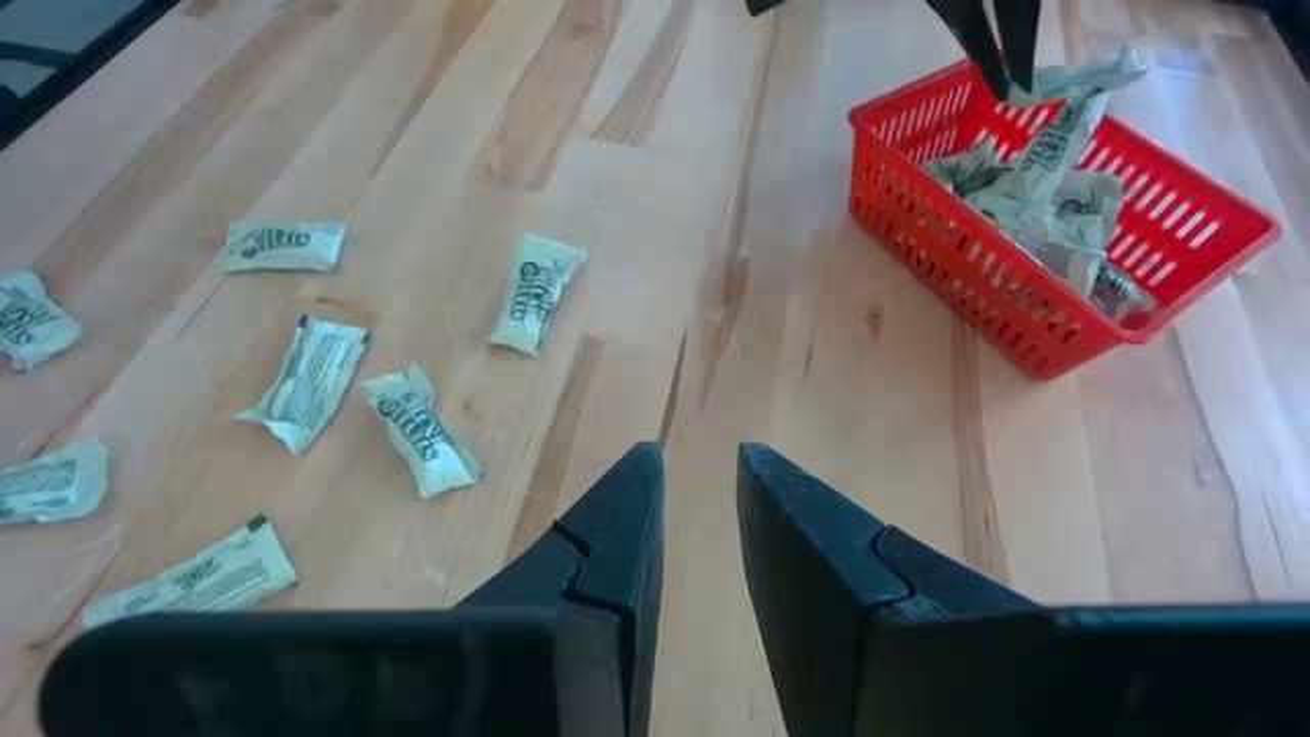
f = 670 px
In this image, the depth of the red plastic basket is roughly 300 mm.
